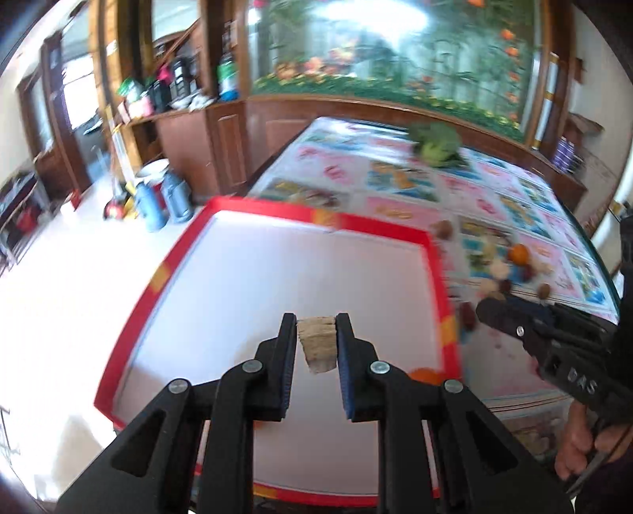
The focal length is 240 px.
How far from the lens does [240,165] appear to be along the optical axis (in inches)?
56.37

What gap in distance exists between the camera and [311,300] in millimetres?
211

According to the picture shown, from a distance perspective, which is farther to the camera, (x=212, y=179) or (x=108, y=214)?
(x=108, y=214)

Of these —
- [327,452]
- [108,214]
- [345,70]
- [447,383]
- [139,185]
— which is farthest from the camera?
[108,214]

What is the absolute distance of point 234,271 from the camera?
227 mm

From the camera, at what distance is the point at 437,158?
42.7 cm

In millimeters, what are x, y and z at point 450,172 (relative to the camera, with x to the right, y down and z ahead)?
(291, -189, 436)

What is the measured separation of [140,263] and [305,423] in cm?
151.9

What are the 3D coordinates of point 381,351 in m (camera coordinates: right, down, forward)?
(0.055, 0.073, 0.181)

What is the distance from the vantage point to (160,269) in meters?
0.194

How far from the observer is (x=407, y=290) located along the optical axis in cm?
22.5

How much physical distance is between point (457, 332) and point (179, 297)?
26.4 cm

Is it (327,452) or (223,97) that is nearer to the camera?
(327,452)

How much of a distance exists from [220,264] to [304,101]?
1.242m

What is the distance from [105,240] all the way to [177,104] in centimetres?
116.5

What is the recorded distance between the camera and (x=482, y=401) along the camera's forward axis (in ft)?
0.482

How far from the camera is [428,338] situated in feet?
0.620
